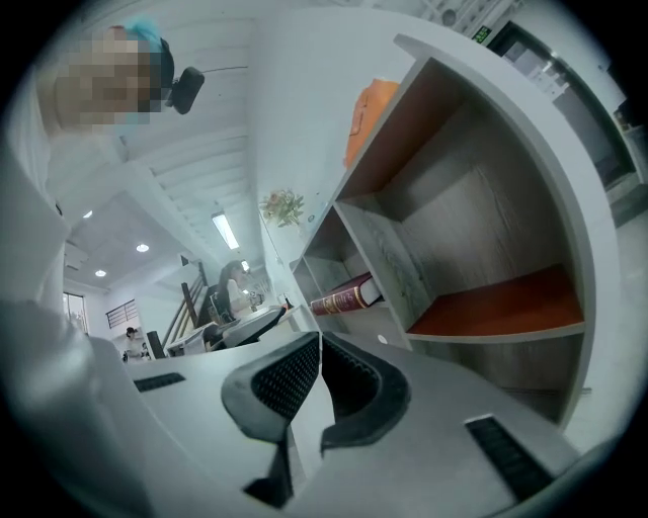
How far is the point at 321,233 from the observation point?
0.41m

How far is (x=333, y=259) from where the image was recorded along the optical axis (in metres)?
0.59

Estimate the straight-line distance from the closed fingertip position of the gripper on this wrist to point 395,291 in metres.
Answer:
0.20

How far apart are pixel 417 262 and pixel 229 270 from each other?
1986mm

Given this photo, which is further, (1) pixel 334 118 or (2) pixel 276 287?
(2) pixel 276 287

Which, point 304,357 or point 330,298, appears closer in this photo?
point 304,357

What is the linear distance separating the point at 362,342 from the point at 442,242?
0.887 ft

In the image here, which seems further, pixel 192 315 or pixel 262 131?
pixel 192 315

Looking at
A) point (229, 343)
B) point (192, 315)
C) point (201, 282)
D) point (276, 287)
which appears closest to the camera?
point (229, 343)

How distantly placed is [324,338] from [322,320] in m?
0.78

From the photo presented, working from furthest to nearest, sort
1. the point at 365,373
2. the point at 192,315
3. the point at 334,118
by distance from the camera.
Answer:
1. the point at 192,315
2. the point at 334,118
3. the point at 365,373

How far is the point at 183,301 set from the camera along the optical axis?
10.781 feet

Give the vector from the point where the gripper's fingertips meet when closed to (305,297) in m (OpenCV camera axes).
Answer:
(-0.088, 0.170, 0.721)

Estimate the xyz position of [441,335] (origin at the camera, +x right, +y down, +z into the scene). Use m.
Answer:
(0.168, 0.110, 0.170)

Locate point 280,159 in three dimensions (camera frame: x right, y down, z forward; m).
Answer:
(-0.239, -0.567, 0.777)

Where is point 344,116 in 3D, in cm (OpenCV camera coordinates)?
(6.0, -37.8, 32.2)

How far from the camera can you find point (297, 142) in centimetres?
56.3

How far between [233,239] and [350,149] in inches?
120.29

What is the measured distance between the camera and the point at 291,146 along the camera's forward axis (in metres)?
0.62

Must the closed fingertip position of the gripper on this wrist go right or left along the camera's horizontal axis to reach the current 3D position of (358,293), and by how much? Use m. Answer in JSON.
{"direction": "right", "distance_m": 0.074}

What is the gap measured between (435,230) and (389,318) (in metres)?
0.33

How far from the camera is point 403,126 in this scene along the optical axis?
0.15 metres

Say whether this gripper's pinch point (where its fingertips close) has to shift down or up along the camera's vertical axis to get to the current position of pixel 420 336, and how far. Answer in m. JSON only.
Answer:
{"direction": "down", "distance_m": 0.072}

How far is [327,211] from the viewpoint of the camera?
0.32m

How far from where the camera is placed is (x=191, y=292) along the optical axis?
143.01 inches

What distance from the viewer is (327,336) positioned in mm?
97

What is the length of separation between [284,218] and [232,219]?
2.60 metres
